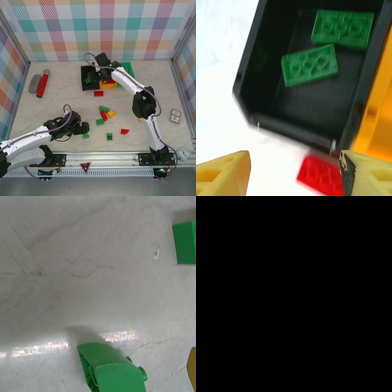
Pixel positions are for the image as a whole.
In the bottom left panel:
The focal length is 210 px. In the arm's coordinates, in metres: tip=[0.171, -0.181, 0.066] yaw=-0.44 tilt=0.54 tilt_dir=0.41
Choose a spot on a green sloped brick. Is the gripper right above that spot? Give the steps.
Green sloped brick: at (112, 378)
Where the gripper would land: (57, 328)
Error right in the picture ~ 0.024 m
Error up in the picture ~ -0.024 m
Picture right, in the arm's axes = (cos(yaw), sin(yaw)) = (cos(-0.44), sin(-0.44)) = (0.905, -0.426)
Picture up, in the arm's axes = (-sin(yaw), cos(yaw)) = (0.426, 0.905)
Move = error right * picture right + error up * picture up = 0.024 * (0.905, -0.426) + (-0.024) * (0.426, 0.905) = (0.011, -0.032) m
New position = tip + move = (0.171, -0.181) + (0.011, -0.032) = (0.182, -0.213) m
Length of the move = sqrt(0.011**2 + (-0.032)**2) = 0.034 m
Lined up (within 0.02 m)? 0.034 >= 0.02, so no
